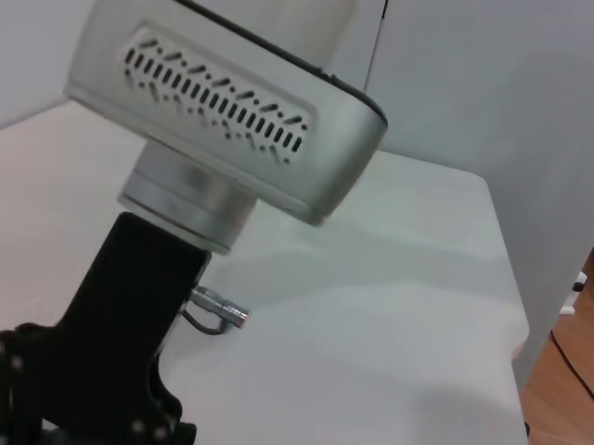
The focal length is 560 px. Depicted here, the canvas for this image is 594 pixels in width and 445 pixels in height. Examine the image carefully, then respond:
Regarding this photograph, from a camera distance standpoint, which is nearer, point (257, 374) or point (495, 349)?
point (257, 374)

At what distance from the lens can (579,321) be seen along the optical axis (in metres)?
2.062

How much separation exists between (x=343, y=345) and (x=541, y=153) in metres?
0.541

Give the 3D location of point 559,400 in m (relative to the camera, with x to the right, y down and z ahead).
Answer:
(0.778, 0.509, 1.656)

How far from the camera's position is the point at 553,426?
61.20 inches

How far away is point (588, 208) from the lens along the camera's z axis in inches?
33.55

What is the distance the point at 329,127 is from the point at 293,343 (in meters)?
0.266

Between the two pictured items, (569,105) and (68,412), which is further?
(569,105)

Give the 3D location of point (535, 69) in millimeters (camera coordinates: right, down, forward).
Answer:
(336, -213, 782)

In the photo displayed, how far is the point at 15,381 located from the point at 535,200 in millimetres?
801

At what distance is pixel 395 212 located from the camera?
2.242ft

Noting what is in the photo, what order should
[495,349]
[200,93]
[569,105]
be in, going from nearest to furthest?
[200,93] → [495,349] → [569,105]

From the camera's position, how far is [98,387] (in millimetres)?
237

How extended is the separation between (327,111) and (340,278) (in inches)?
13.48

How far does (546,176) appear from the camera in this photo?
2.769 feet

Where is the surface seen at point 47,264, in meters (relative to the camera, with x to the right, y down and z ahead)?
(-0.199, 0.033, 0.466)

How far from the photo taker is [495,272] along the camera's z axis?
0.596 meters

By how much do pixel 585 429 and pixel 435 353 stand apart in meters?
1.388

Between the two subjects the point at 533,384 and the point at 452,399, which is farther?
the point at 533,384

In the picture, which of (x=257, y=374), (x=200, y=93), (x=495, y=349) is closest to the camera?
(x=200, y=93)

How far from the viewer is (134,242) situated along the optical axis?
23.4cm

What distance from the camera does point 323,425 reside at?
0.367 meters

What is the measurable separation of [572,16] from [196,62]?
710mm
